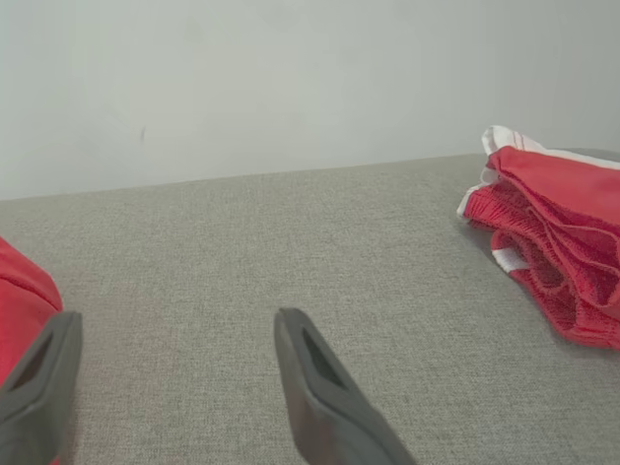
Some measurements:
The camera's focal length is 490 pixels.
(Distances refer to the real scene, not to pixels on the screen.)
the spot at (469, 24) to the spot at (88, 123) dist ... 41.7 cm
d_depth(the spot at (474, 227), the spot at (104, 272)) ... 5.0 cm
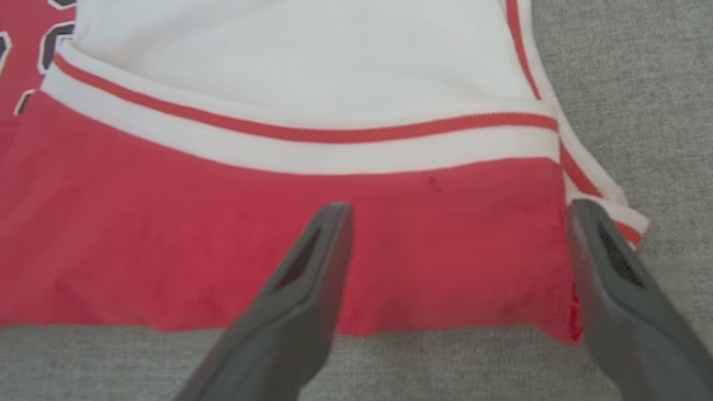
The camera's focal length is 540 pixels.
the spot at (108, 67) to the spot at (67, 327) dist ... 7.9 cm
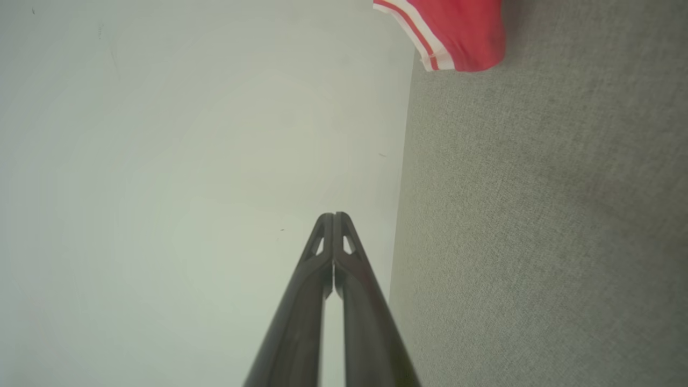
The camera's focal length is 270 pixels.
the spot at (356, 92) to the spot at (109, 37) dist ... 40.8 cm
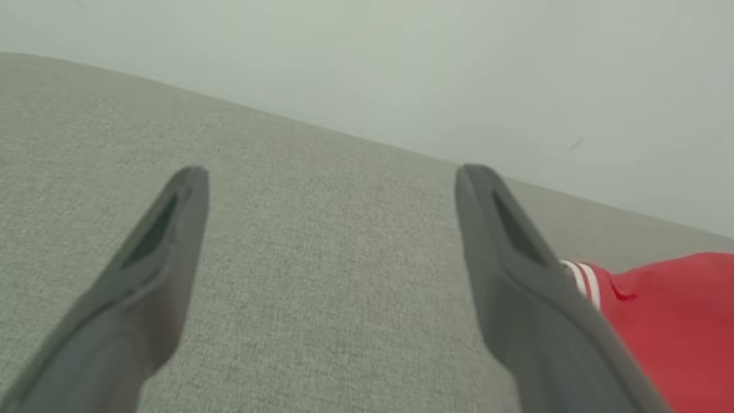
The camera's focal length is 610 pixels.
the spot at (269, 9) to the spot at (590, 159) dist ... 39.4 cm
